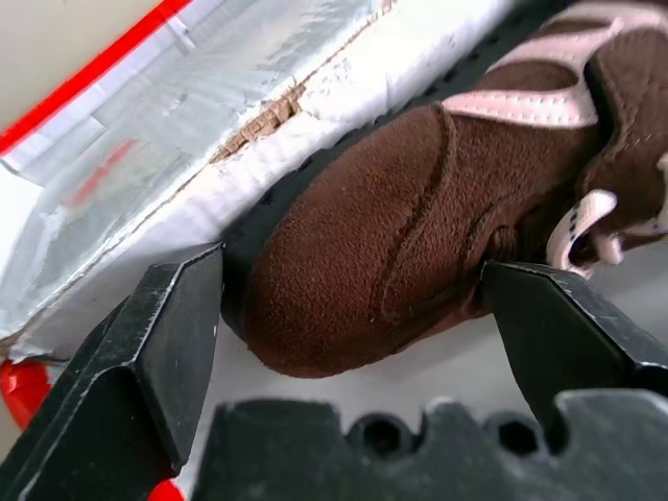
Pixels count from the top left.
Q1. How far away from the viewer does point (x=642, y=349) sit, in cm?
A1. The camera is 6.1 centimeters from point (x=642, y=349).

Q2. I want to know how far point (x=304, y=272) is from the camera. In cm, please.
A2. Point (x=304, y=272) sits about 9.3 centimeters away.

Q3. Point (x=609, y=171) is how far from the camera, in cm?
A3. 8.7 centimeters, roughly.

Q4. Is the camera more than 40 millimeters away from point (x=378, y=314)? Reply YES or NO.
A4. YES

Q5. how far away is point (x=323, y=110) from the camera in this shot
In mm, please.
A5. It's 104 millimeters away.

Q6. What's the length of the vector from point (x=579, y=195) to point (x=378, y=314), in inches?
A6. Best guess: 2.1 inches.

